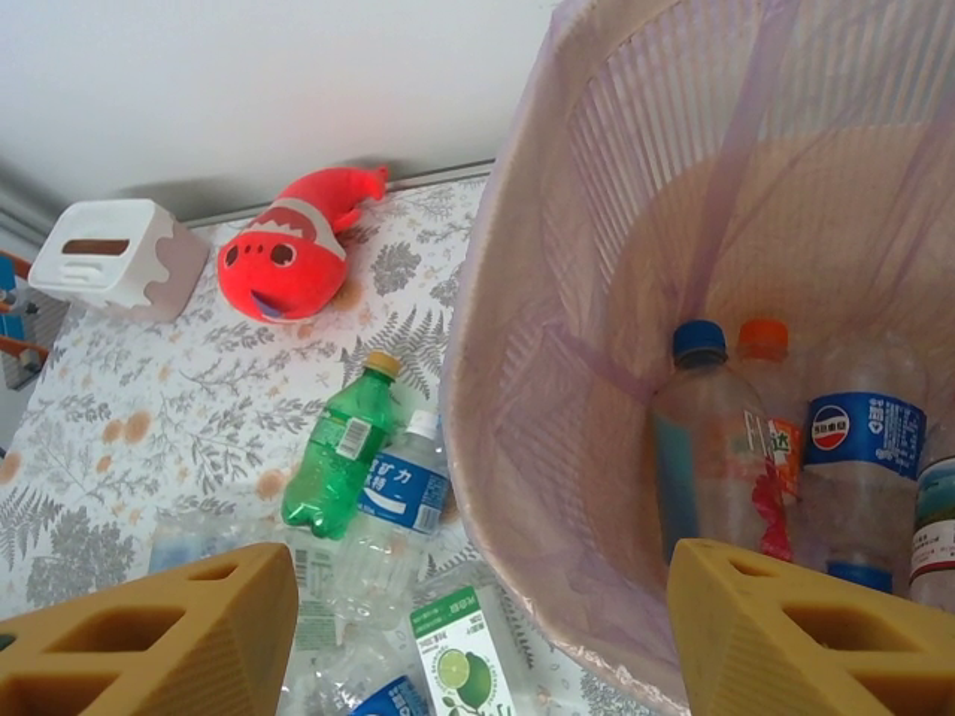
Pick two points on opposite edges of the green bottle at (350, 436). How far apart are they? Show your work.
Actual size: about 15.4 cm
Edges: (309, 525), (388, 355)
Size in the image = sqrt((388 - 309)^2 + (525 - 355)^2) = 187 px
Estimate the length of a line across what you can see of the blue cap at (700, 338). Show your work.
Actual size: about 3.0 cm
Edges: (674, 340), (724, 337)
Size in the image = sqrt((724 - 674)^2 + (340 - 337)^2) = 50 px
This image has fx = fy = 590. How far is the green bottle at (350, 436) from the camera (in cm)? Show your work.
Depth = focal length * actual size / size in the image = 590 * 15.4 / 187 = 48.6 cm
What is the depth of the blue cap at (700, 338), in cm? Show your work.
Depth = focal length * actual size / size in the image = 590 * 3.0 / 50 = 35.4 cm
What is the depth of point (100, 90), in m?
0.640
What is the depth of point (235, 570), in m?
0.080
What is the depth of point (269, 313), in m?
0.559
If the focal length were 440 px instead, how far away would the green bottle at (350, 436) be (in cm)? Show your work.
Depth = focal length * actual size / size in the image = 440 * 15.4 / 187 = 36.2 cm
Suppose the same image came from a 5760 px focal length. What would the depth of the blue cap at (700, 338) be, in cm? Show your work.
Depth = focal length * actual size / size in the image = 5760 * 3.0 / 50 = 345.6 cm
